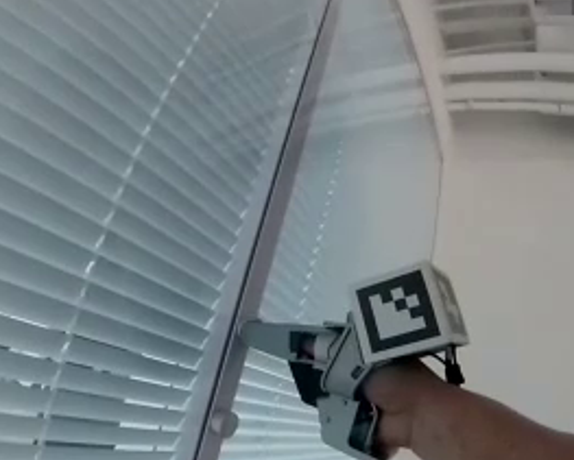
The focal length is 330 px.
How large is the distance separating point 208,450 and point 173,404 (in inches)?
3.17

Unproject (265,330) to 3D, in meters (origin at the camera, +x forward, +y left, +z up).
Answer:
(0.308, 0.020, -0.095)

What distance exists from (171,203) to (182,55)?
159 millimetres

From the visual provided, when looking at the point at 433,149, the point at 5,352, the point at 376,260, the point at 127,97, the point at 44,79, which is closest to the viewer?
the point at 5,352

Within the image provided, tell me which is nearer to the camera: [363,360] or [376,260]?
[363,360]

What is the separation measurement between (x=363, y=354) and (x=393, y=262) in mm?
714

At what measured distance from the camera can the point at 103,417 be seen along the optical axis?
8.90 inches

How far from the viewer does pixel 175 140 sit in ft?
1.07

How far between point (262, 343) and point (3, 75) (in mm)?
309

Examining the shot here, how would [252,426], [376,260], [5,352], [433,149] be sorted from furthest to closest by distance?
1. [433,149]
2. [376,260]
3. [252,426]
4. [5,352]

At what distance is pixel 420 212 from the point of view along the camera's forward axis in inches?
46.10

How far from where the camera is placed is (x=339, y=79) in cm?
66.6

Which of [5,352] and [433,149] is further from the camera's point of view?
[433,149]

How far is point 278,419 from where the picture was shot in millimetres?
441

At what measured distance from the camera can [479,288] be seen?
123.0 cm

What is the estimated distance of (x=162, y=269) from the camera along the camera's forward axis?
0.30 m

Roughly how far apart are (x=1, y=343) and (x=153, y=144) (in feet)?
0.70

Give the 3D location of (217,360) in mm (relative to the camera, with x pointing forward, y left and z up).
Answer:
(345, 78, -145)

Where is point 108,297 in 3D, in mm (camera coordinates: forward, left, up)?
(250, 151, -50)

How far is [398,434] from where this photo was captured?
0.754 feet

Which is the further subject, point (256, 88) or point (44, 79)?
point (256, 88)

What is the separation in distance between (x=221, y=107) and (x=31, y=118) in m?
0.21

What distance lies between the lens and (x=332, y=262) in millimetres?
607
